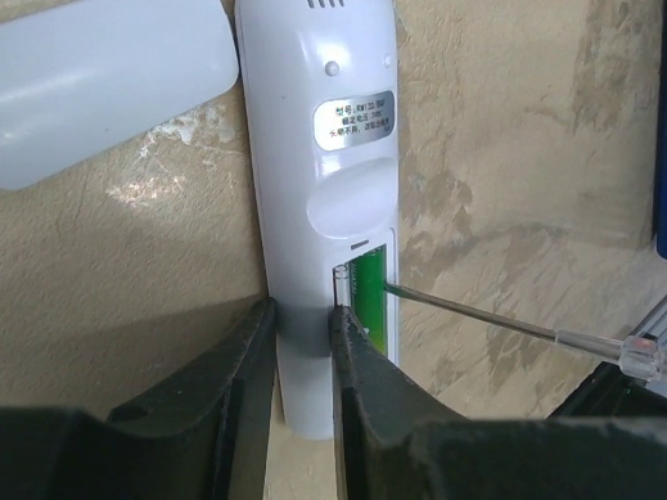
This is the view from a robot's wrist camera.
If the photo is cropped starting at the lower edge, would the green battery at <372, 293> be removed before the remote?
A: no
B: yes
B
If a gradient fades the image to black at its bottom edge, which of the green battery at <372, 293> or the remote would be dimmed more?
A: the remote
B: the green battery
B
